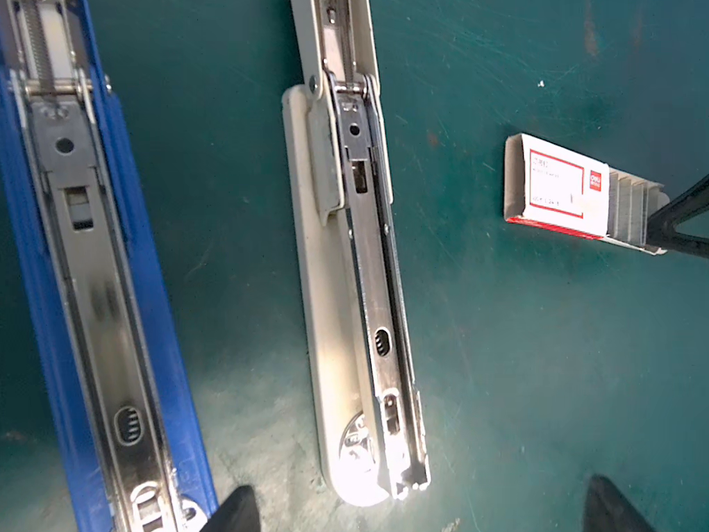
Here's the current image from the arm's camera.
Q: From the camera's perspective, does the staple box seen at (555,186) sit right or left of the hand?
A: right
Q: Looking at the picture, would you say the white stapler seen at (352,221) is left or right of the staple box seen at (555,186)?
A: left
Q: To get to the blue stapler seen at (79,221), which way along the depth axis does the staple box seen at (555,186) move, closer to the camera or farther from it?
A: closer
